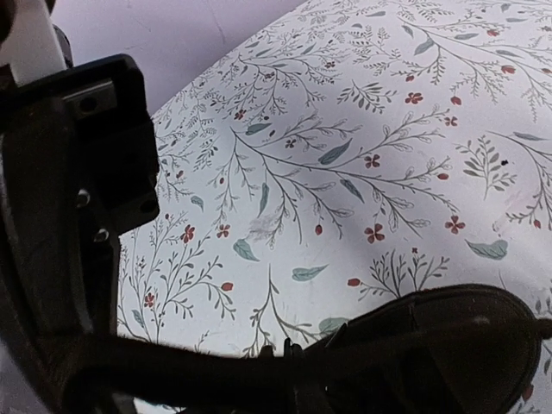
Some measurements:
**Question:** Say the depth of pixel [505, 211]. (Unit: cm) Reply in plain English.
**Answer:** Maybe 14.9 centimeters.

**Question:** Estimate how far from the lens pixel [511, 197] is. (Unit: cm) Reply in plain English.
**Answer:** Pixel [511, 197] sits about 15.0 centimeters away.

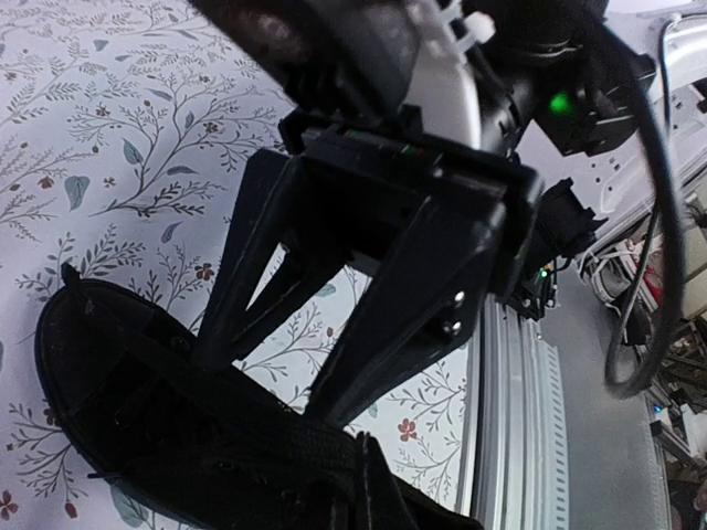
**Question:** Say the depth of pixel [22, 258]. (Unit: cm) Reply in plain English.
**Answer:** Maybe 17.0 centimeters.

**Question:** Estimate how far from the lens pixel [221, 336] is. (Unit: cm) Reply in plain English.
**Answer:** Pixel [221, 336] sits about 12.0 centimeters away.

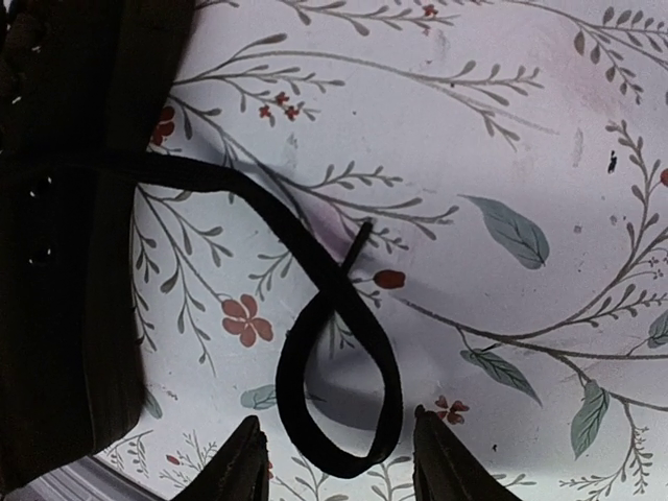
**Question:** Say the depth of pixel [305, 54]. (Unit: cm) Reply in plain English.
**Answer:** Maybe 9.1 centimeters.

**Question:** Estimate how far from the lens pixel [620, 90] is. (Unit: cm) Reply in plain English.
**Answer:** Pixel [620, 90] sits about 6.8 centimeters away.

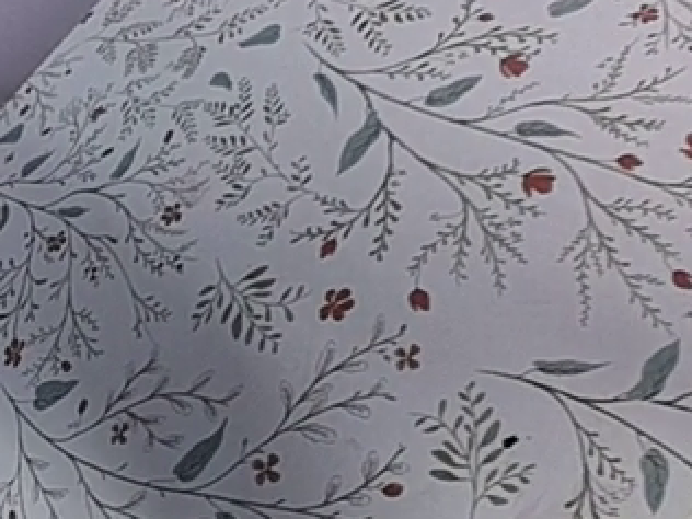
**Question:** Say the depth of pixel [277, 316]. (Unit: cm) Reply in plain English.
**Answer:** Maybe 34.4 centimeters.

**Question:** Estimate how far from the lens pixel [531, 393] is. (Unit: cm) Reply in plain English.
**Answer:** Pixel [531, 393] sits about 27.8 centimeters away.

